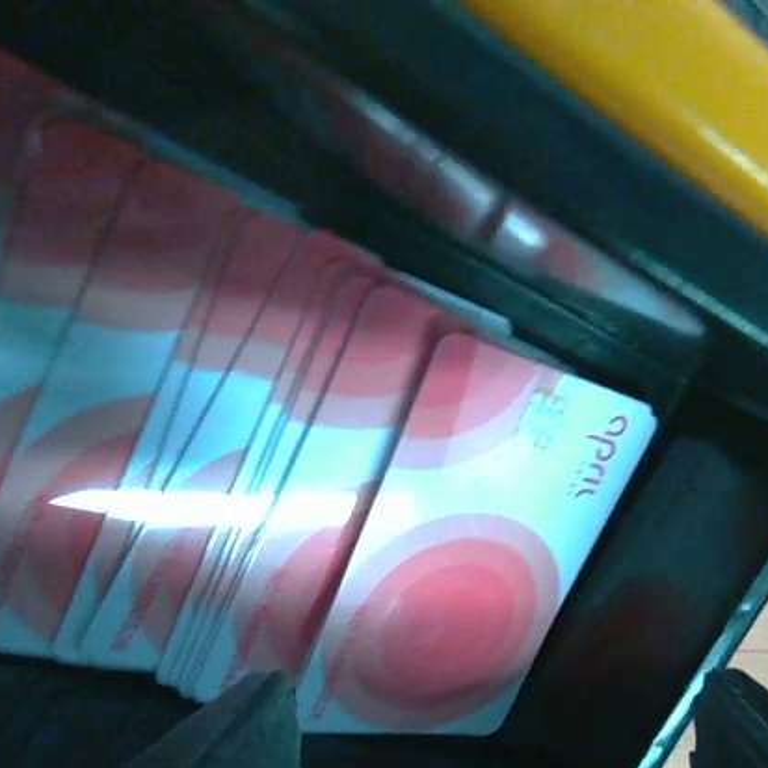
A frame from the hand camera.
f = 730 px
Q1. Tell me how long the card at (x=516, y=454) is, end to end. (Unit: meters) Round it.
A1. That's around 0.08m.

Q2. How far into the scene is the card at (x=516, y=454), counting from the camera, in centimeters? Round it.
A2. Looks like 14cm.

